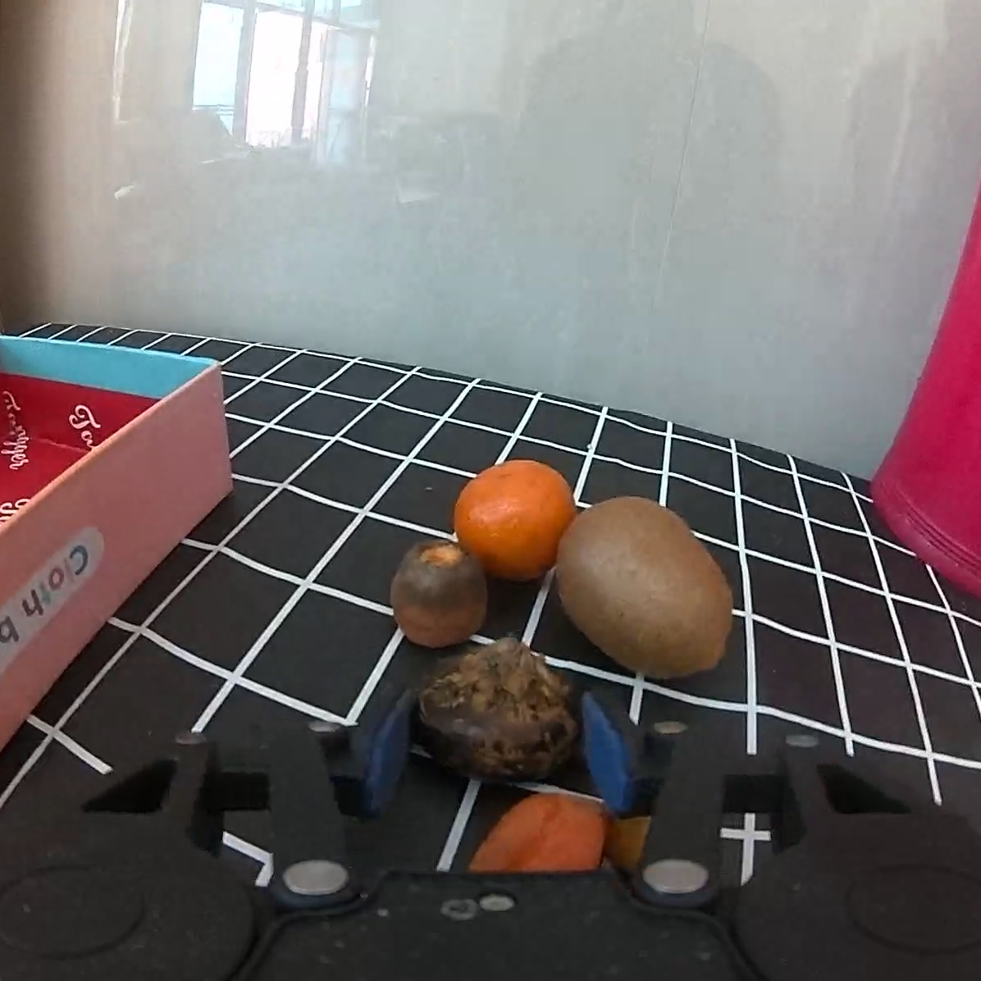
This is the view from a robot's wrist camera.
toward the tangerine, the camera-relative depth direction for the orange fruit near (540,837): farther
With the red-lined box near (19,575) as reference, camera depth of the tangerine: farther.
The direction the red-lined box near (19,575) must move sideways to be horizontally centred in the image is right.
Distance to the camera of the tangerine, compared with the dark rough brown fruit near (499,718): farther.
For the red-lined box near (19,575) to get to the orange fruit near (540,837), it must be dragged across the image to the right.
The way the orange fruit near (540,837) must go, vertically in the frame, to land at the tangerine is up.
